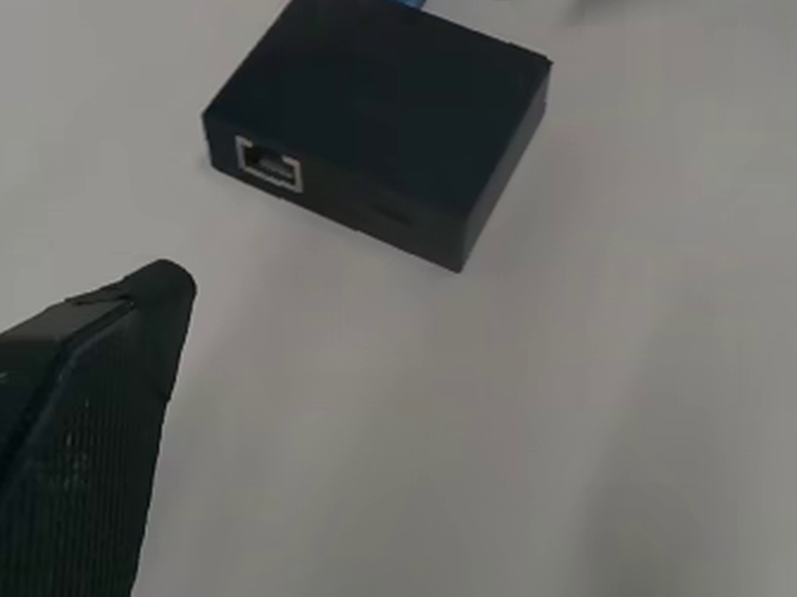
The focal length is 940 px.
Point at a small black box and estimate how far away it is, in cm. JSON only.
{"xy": [372, 110], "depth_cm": 18.5}
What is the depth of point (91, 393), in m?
0.076
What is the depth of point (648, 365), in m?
0.180
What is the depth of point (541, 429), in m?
0.174
